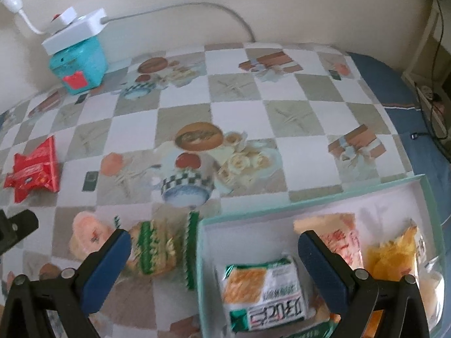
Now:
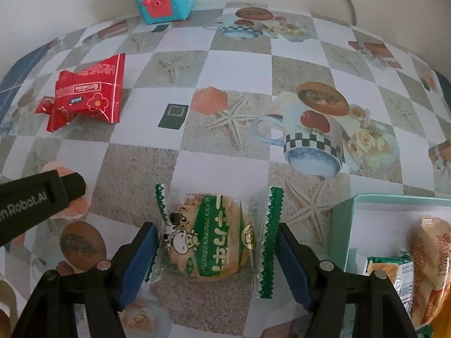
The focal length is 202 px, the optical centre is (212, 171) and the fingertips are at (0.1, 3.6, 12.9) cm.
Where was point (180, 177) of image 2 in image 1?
[98, 224]
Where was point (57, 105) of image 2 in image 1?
[18, 184]
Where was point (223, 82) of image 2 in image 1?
[121, 146]
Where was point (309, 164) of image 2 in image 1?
[182, 199]
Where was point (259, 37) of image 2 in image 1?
[151, 92]
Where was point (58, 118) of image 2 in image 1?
[20, 193]
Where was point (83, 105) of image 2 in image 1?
[34, 182]
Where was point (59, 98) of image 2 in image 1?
[18, 179]
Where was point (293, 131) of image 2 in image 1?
[169, 175]
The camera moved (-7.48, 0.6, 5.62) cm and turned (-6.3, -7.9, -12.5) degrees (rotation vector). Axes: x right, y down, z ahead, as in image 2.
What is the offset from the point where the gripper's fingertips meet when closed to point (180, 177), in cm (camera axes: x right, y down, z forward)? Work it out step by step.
In image 1: (98, 224)
Lens distortion: too large to triangulate
Depth ≈ 13.8 cm
Right of the camera = (x - centre x) · depth / focal length = (180 - 212) · 13.8 / 202 = -2.2 cm
Down from the camera = (y - centre y) · depth / focal length = (177 - 171) · 13.8 / 202 = 0.4 cm
Offset = (right, down, depth) - fingertips = (-2.2, 0.4, 13.8) - (0.1, 3.6, 12.9) = (-2.3, -3.2, 0.9) cm
Would the fingertips close on that exact spot? no
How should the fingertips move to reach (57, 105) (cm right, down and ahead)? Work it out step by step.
In image 1: (18, 184)
Lens distortion: too large to triangulate
Depth ≈ 13.4 cm
Right of the camera ≈ -13.9 cm
Down from the camera ≈ -6.0 cm
Offset = (right, down, depth) - fingertips = (-13.9, -6.0, 13.4) - (0.1, 3.6, 12.9) = (-14.0, -9.6, 0.5) cm
Would the fingertips close on that exact spot? no
